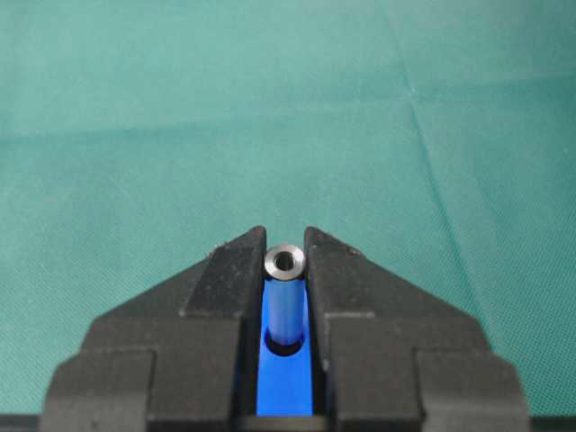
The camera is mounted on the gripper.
the surface at (470, 236) range from camera (mm): 269
the surface at (411, 152) distance from the surface at (469, 351) (mm): 221
the surface at (37, 42) depth value (mm): 339
deeper object, the surface at (411, 152) vs the surface at (129, 323): surface at (411, 152)
